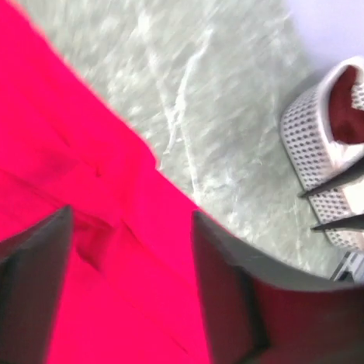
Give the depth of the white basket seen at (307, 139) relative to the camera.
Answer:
I'd say 488 mm.
